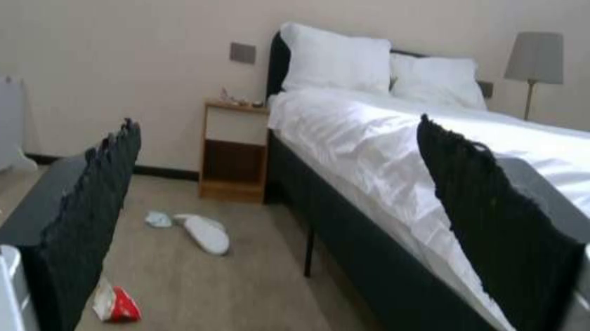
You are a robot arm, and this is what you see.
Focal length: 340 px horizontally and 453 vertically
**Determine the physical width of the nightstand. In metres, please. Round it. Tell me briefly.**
Roughly 0.4 metres.

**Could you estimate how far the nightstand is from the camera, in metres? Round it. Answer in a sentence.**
The depth is 2.1 metres.

